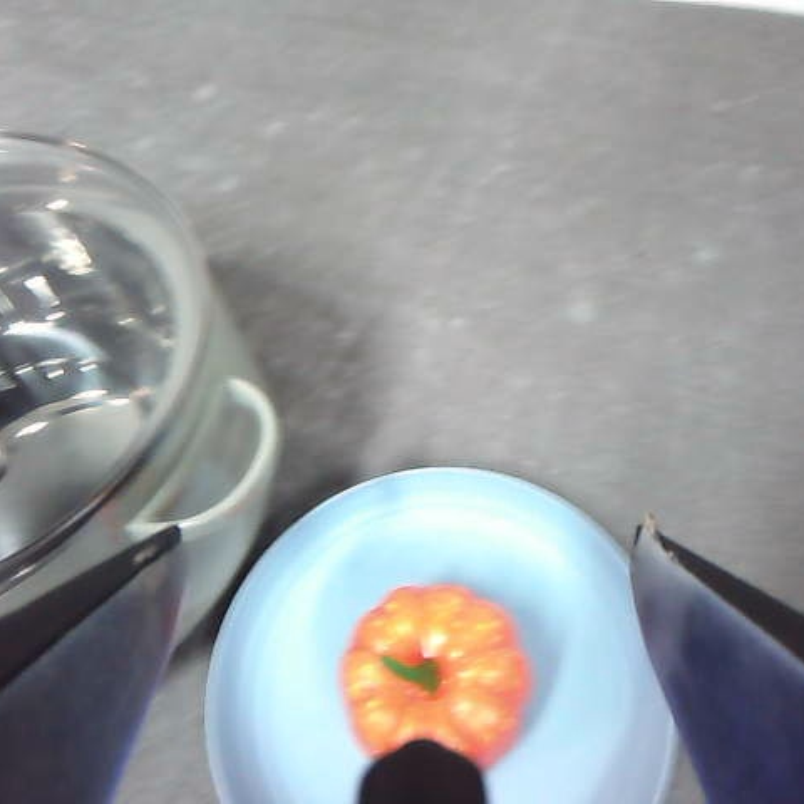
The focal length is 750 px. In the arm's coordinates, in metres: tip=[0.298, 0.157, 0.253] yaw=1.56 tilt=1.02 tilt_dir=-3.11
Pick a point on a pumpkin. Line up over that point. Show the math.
Pumpkin: pixel (439, 672)
Spot straight below the gripper: (441, 795)
Error right in the image: about 0.002 m
Error up in the image: about 0.033 m
Image right, in the arm's axes = (cos(yaw), sin(yaw)) = (cos(1.56), sin(1.56)) = (0.011, 1.000)
Image up, in the arm's axes = (-sin(yaw), cos(yaw)) = (-1.000, 0.011)
Move = error right * image right + error up * image up = 0.002 * (0.011, 1.000) + 0.033 * (-1.000, 0.011) = (-0.033, 0.002) m
Target = tip + move = (0.298, 0.157) + (-0.033, 0.002) = (0.265, 0.159) m
Distance to move = sqrt((-0.033)^2 + 0.002^2) = 0.033 m
Lined up before the move (within 0.02 m)? 0.033 >= 0.02, so no
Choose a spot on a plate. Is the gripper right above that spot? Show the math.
Plate: pixel (498, 520)
Spot straight below the gripper: (441, 795)
Error right in the image: about 0.032 m
Error up in the image: about 0.120 m
Image right, in the arm's axes = (cos(yaw), sin(yaw)) = (cos(1.56), sin(1.56)) = (0.011, 1.000)
Image up, in the arm's axes = (-sin(yaw), cos(yaw)) = (-1.000, 0.011)
Move = error right * image right + error up * image up = 0.032 * (0.011, 1.000) + 0.120 * (-1.000, 0.011) = (-0.120, 0.033) m
Target = tip + move = (0.298, 0.157) + (-0.120, 0.033) = (0.178, 0.190) m
Distance to move = sqrt((-0.120)^2 + 0.033^2) = 0.124 m
Lined up (within 0.02 m)? 0.124 >= 0.02, so no
